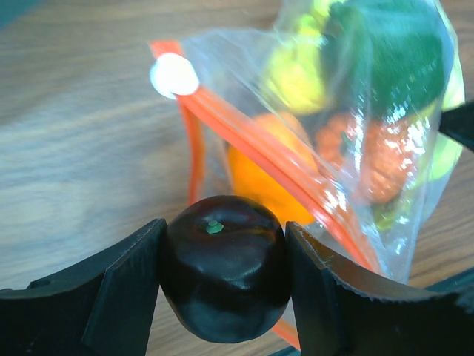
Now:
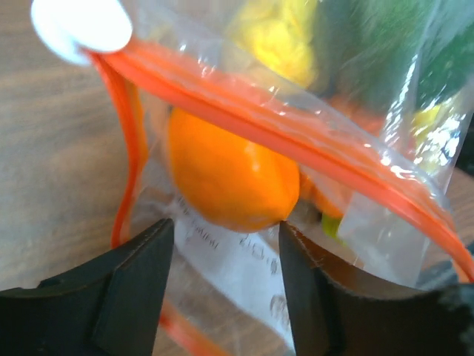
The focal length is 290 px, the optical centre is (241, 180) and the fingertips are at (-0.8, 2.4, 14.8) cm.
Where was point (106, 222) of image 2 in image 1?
[177, 207]
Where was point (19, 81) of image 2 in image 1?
[125, 110]
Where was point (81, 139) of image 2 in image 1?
[160, 147]
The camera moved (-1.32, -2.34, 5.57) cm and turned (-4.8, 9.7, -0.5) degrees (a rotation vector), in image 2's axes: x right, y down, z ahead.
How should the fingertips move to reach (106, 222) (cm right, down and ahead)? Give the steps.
Same point in image 1: (177, 207)
Lens distortion: small
Corrected for the turn = (177, 207) rotated by (4.8, -9.7, 0.5) degrees = (123, 183)
Disparity in y = 183 - 222 = -39 px
Pixels from centre = 183 - 180 = 3 px
Depth = (focal length * move down - pixels from centre * move ahead) / disparity = (290 * (-2.34) - 3 * 5.57) / (-39) = (-678.6 - 16.71) / (-39) = -695.31 / (-39) = 17.8 cm
Right of the camera = (x - centre x) * depth / focal length = (106 - 241) * 17.8 / 290 = -8.3 cm
Down from the camera = (y - centre y) * depth / focal length = (222 - 180) * 17.8 / 290 = 2.6 cm
Offset = (right, down, depth) - fingertips = (-8.3, 2.6, 17.8) - (-0.8, 2.4, 14.8) = (-7.5, 0.2, 3.0) cm
Between the fingers? no
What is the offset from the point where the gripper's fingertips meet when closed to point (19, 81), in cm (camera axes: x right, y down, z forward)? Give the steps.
Same point in image 1: (125, 110)
Lens distortion: small
Corrected for the turn = (125, 110) rotated by (4.8, -9.7, 0.5) degrees = (60, 75)
Disparity in x = 60 - 19 = 41 px
Pixels from centre = 60 - 241 = -181 px
Depth = (focal length * move right - pixels from centre * move ahead) / disparity = (290 * (-1.32) - (-181) * 5.57) / 41 = (-382.8 - (-1008.17)) / 41 = 625.37 / 41 = 15.3 cm
Right of the camera ≈ -11.9 cm
Down from the camera ≈ -5.3 cm
Offset = (right, down, depth) - fingertips = (-11.9, -5.3, 15.3) - (-0.8, 2.4, 14.8) = (-11.1, -7.7, 0.5) cm
Between the fingers? no
